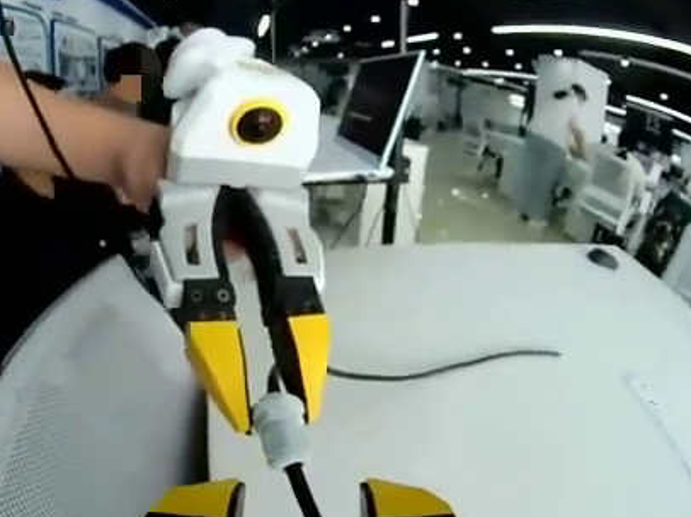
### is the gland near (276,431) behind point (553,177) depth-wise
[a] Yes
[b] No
[b]

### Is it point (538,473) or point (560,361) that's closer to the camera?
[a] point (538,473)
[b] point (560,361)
[a]

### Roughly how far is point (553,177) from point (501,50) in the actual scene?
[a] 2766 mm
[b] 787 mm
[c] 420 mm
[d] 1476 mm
[a]

